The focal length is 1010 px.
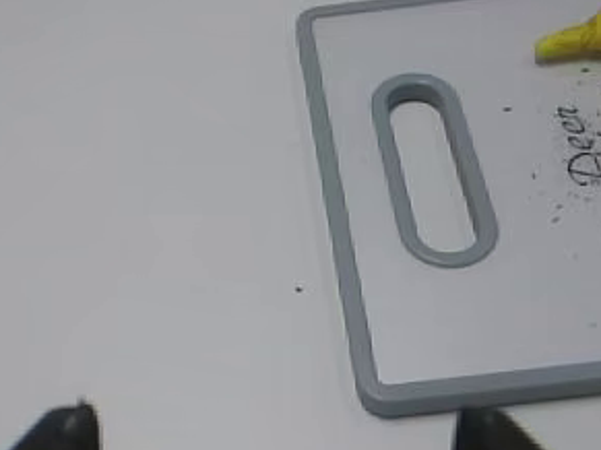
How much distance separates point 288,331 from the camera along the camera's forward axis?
1.304 feet

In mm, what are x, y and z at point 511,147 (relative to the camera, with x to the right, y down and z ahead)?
(92, -34, 447)

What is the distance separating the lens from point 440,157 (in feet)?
1.466

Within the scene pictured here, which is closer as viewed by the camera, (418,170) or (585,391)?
(585,391)

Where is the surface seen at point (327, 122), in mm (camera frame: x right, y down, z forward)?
(12, -47, 463)

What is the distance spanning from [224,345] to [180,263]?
1.79 inches

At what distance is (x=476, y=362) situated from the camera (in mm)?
380

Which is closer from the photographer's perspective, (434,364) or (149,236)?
(434,364)

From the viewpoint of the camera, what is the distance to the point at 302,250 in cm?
42.2

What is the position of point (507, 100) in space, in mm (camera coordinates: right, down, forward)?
(94, -57, 465)

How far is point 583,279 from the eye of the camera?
0.401 meters

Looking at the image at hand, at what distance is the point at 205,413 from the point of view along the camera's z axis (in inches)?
14.83

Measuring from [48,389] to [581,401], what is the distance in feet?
0.651

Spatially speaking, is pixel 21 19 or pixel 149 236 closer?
pixel 149 236

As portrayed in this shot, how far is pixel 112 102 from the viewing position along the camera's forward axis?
1.586ft

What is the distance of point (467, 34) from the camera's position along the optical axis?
0.495 m

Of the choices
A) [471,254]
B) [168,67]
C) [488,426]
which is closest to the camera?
[488,426]

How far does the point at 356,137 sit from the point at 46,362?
167mm

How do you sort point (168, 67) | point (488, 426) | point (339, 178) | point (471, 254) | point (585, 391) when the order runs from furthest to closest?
point (168, 67) > point (339, 178) > point (471, 254) > point (585, 391) > point (488, 426)

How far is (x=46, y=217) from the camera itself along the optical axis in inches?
17.33

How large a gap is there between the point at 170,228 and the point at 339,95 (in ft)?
0.342

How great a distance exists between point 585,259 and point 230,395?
150 millimetres

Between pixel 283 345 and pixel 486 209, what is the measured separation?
10.4cm
